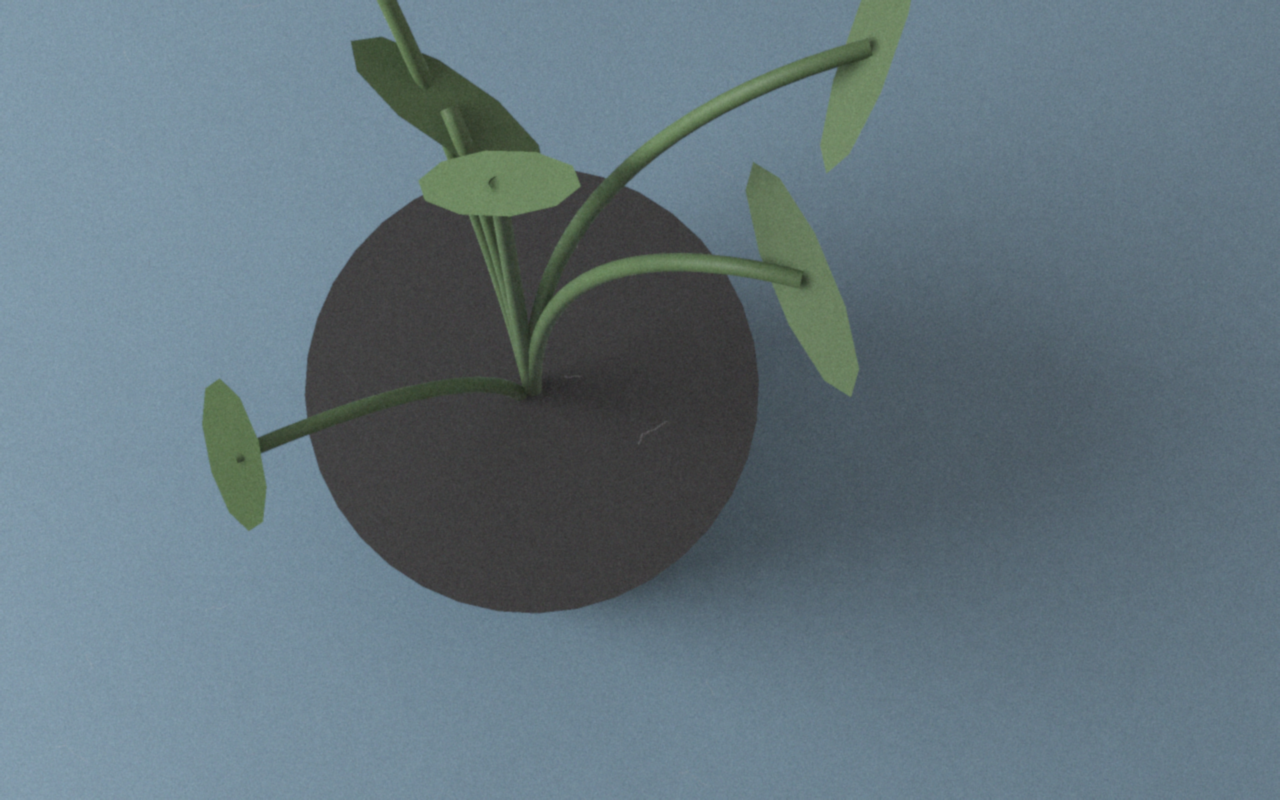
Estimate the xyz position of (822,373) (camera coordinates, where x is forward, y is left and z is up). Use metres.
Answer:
(1.019, -0.039, 0.006)

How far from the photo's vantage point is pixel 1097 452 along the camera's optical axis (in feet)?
4.391

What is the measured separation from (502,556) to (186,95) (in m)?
0.203

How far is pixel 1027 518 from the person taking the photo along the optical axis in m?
1.335

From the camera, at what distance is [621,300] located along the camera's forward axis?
124.0cm

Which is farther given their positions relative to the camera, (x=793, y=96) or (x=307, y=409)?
(x=793, y=96)

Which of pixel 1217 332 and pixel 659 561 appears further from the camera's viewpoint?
pixel 1217 332

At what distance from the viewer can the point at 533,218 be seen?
124.4 centimetres

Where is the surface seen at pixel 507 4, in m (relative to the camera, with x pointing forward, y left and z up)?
(1.362, 0.037, 0.112)

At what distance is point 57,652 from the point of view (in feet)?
4.368

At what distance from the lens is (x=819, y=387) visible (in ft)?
4.404

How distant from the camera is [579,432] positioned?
123.4 cm

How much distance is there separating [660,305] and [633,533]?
0.060 m

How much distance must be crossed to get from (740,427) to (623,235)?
0.192 feet

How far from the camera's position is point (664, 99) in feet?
4.452

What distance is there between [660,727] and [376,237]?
0.172m

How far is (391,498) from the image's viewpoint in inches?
48.50

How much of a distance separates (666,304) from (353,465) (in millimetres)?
90

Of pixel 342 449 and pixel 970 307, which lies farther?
pixel 970 307

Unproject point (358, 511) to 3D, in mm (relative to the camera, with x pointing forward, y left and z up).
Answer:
(1231, 72, -28)

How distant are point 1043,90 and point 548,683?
0.712 ft
